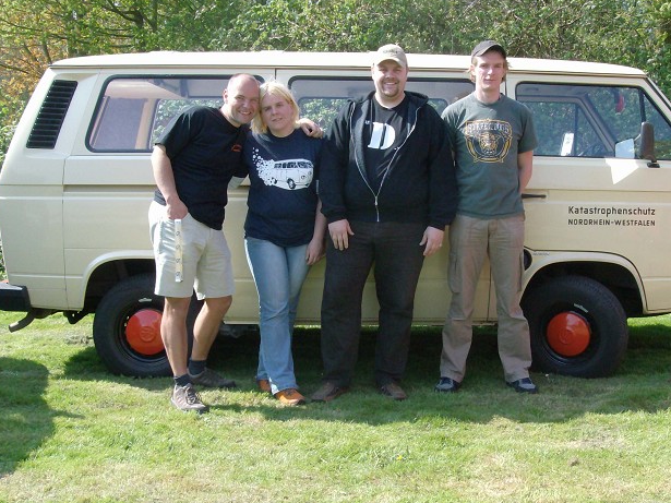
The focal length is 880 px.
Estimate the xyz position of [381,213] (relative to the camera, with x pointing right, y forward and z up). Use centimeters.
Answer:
(27, 519, 22)

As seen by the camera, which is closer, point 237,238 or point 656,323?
point 237,238

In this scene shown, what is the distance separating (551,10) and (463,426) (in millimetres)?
6903

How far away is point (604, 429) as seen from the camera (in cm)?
475

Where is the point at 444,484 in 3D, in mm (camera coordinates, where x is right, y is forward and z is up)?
(495, 3993, -1060)

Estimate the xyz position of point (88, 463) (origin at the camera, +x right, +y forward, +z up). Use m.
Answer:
(-1.19, 4.32, -1.02)

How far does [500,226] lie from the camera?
17.6 feet

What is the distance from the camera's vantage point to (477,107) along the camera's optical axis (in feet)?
17.5

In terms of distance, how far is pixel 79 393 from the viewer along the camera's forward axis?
5.64 metres

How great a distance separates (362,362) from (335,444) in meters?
1.96

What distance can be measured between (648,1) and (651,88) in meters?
6.97

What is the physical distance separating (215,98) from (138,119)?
1.72 ft

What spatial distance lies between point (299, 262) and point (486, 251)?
3.79 ft

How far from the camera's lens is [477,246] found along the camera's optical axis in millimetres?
5404

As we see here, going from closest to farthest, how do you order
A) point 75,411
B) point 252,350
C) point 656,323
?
point 75,411
point 252,350
point 656,323

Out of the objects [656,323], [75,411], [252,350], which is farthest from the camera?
[656,323]

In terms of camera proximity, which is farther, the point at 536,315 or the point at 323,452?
the point at 536,315

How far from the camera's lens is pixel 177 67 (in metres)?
5.82

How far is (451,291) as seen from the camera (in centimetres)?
565

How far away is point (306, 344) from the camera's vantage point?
7287mm

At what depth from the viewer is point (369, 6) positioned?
10541 millimetres

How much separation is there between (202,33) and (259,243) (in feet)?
34.1

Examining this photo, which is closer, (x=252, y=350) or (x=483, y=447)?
(x=483, y=447)
